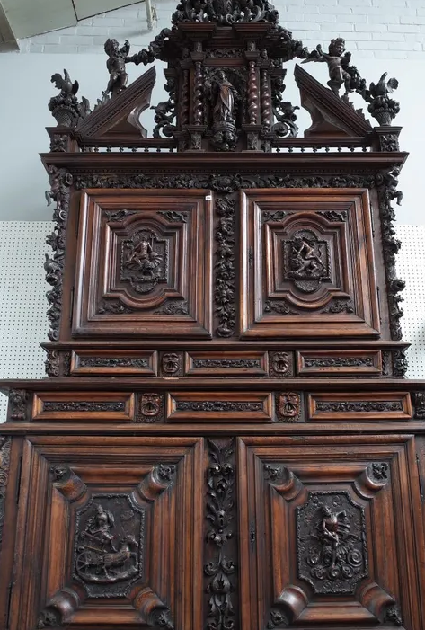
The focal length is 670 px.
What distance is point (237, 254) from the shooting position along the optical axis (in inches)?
121

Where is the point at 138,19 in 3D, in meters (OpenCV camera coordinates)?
(-0.51, -2.04, 4.69)

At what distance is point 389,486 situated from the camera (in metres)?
2.63

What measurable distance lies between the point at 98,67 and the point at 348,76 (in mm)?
1720

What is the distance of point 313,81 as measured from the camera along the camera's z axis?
3478mm

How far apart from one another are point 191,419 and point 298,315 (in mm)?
689

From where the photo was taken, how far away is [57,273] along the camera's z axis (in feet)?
9.99

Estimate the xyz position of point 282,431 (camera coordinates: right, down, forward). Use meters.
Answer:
(0.28, 0.47, 2.68)

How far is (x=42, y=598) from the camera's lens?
2.48 m

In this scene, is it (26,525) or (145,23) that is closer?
(26,525)

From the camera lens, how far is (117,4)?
15.4ft

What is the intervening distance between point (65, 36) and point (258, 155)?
2201mm

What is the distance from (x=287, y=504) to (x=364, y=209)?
56.7 inches

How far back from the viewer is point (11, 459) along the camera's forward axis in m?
2.65

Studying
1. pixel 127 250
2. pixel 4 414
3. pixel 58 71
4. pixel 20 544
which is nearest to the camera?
pixel 20 544

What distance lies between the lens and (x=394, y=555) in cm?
255

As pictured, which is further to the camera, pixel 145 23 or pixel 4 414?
pixel 145 23

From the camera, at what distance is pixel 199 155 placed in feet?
10.6

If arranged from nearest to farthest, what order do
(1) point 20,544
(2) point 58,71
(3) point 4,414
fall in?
(1) point 20,544, (3) point 4,414, (2) point 58,71

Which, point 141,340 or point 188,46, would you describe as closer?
point 141,340

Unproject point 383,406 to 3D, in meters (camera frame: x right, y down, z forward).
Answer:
(0.71, 0.38, 2.75)

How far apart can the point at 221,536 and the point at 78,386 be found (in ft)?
2.73

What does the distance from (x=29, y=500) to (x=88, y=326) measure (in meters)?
0.78
